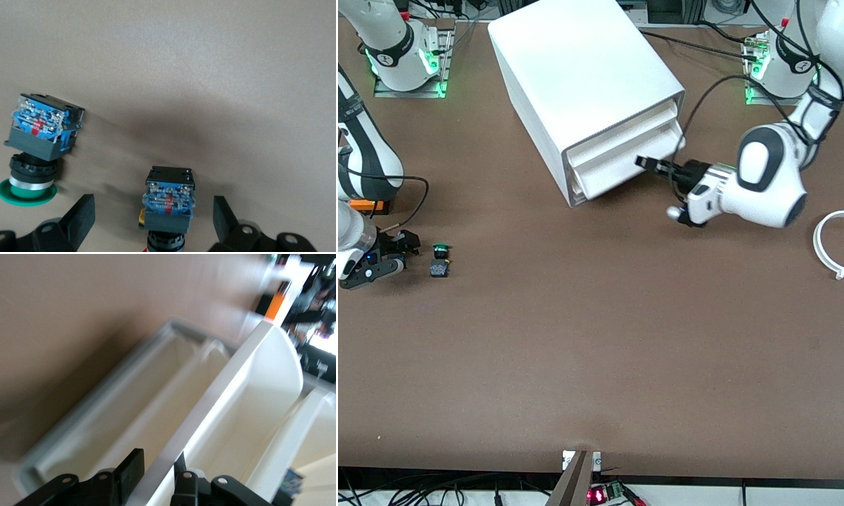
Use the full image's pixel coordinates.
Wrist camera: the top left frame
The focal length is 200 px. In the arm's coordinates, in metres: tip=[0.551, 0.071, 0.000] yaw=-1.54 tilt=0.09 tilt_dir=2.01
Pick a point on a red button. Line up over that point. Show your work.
Red button: at (168, 207)
Spot straight below the gripper: (155, 200)
Offset right in the picture ≈ 0.011 m
Offset up in the picture ≈ 0.006 m, after correcting for the viewing angle (in raw pixels, the point is below the landing spot)
Picture right, in the arm's axes = (cos(yaw), sin(yaw)) = (cos(-1.54), sin(-1.54)) = (0.031, -1.000)
Picture up, in the arm's axes = (-sin(yaw), cos(yaw)) = (1.000, 0.031)
Move = offset right × picture right + offset up × picture up = 0.011 × (0.031, -1.000) + 0.006 × (1.000, 0.031) = (0.006, -0.011) m
Target = tip + move = (0.551, 0.071) + (0.006, -0.011) = (0.557, 0.060) m
Distance to move = √(0.006² + (-0.011)²) = 0.013 m
Lined up already (within 0.02 m)? 0.013 < 0.02, so yes
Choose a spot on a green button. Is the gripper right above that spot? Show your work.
Green button: at (39, 144)
Spot straight below the gripper: (155, 200)
Offset right in the picture ≈ -0.076 m
Offset up in the picture ≈ 0.051 m
Picture right, in the arm's axes = (cos(yaw), sin(yaw)) = (cos(-1.54), sin(-1.54)) = (0.031, -1.000)
Picture up, in the arm's axes = (-sin(yaw), cos(yaw)) = (1.000, 0.031)
Move = offset right × picture right + offset up × picture up = -0.076 × (0.031, -1.000) + 0.051 × (1.000, 0.031) = (0.049, 0.078) m
Target = tip + move = (0.551, 0.071) + (0.049, 0.078) = (0.600, 0.149) m
Distance to move = √(0.049² + 0.078²) = 0.092 m
Lined up (within 0.02 m)? 0.092 ≥ 0.02, so no
